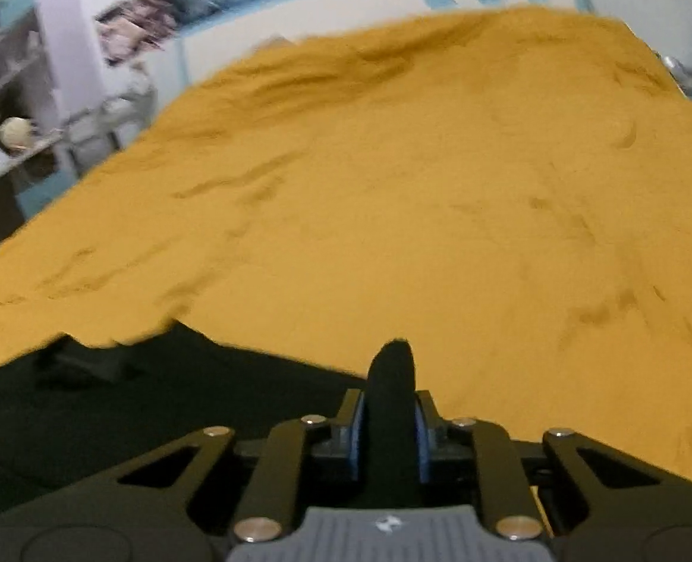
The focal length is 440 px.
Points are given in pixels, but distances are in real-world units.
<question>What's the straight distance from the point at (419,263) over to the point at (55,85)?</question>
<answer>7.0 ft</answer>
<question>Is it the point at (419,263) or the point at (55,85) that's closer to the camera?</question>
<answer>The point at (419,263)</answer>
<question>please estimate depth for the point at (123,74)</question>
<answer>5.9 ft</answer>
